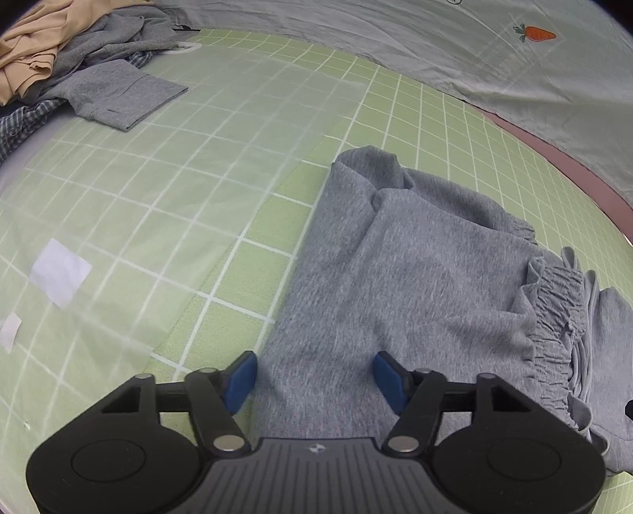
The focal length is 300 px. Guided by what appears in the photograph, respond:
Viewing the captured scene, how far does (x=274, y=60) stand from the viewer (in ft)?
1.04

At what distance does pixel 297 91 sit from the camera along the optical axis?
0.938 ft

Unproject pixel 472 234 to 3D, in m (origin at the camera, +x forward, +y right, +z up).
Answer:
(0.208, 0.124, 0.043)

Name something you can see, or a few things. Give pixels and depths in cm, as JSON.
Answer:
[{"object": "gathered elastic waistband", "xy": [554, 316], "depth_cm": 18.0}, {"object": "translucent sheet", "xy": [138, 197], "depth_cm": 19.2}, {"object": "white grid", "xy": [222, 166], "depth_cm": 21.7}]

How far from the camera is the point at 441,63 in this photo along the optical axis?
346 mm

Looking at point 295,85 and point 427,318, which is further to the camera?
point 295,85

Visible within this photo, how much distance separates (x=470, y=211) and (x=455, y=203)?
1.5 cm

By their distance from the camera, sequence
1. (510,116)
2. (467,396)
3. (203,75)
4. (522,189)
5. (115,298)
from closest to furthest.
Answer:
(467,396), (115,298), (203,75), (522,189), (510,116)

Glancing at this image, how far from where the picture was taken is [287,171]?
8.92 inches

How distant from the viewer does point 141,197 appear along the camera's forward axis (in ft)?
0.63

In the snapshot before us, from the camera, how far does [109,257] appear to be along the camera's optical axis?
16.8 cm

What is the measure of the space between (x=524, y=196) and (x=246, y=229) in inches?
13.52

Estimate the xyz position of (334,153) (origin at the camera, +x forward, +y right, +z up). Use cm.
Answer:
(24.7, 1.6, 12.2)

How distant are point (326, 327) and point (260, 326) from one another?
45 mm

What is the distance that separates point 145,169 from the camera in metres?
0.20

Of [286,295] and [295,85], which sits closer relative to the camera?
[286,295]

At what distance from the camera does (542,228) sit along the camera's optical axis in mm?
283

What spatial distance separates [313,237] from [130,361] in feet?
0.45
